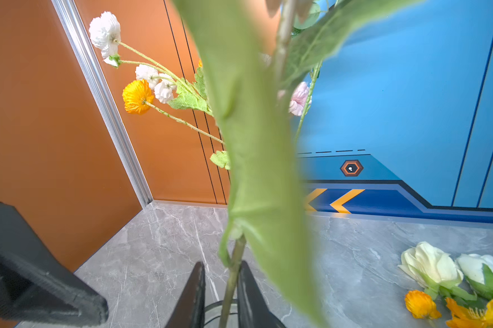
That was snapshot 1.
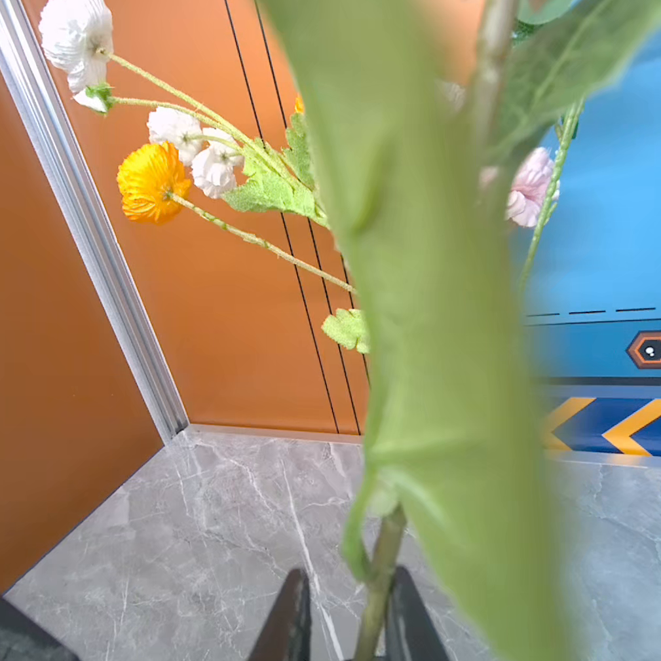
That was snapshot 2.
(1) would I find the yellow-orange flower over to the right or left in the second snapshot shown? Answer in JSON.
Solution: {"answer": "left"}
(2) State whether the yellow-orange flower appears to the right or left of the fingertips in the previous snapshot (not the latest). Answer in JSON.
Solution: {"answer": "left"}
